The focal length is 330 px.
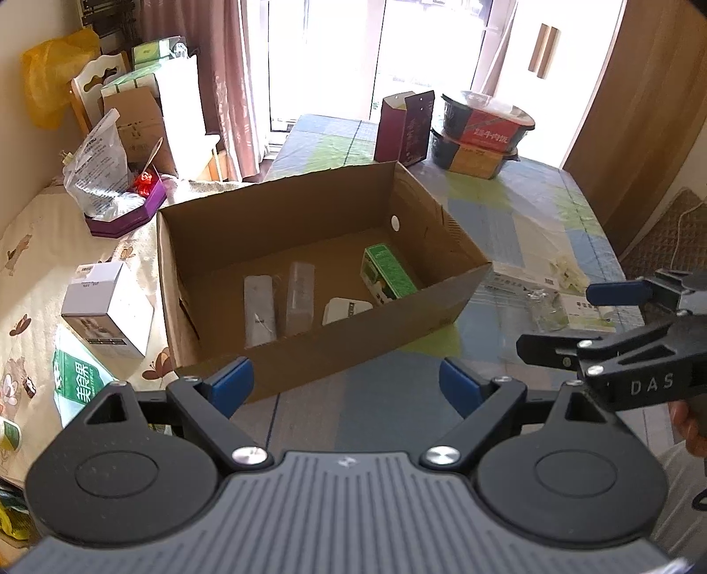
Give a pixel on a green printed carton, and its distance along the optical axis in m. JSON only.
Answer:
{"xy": [389, 275], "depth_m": 0.408}

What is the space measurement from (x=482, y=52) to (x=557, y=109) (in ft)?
2.729

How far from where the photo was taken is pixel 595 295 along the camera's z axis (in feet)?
0.625

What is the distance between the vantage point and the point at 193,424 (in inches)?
2.76

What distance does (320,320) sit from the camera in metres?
0.423

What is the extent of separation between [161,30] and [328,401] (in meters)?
1.997

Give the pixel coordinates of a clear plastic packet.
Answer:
[300,296]

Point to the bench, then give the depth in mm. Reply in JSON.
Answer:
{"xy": [530, 212], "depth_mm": 630}

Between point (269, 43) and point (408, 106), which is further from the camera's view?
point (269, 43)

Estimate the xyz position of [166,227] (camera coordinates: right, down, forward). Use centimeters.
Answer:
(-21.1, -6.3, 34.3)

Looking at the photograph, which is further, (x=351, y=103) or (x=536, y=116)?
(x=351, y=103)

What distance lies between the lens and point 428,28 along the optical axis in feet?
4.382

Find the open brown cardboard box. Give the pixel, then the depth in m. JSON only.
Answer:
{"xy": [283, 247], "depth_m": 0.482}

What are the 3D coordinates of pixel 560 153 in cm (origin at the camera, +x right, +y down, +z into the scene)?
(65.7, -39.1, 79.5)

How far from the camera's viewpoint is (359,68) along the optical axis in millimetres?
1542

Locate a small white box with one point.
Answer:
(347, 310)

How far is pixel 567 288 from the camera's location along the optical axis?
50.4cm

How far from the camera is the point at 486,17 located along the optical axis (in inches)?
47.79

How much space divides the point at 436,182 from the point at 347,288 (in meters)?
0.342

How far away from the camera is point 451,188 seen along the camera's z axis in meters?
0.640

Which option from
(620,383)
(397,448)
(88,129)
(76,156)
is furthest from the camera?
(88,129)

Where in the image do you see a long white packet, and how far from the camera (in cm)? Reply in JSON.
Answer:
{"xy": [261, 316], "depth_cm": 39.8}

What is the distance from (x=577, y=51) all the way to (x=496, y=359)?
0.962 meters
